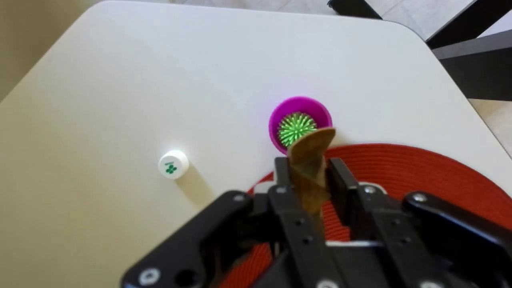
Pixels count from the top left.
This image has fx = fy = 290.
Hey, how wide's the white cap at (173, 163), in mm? 32 mm.
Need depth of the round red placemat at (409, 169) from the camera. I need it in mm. 302 mm.
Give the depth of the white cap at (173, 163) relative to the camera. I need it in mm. 319 mm.
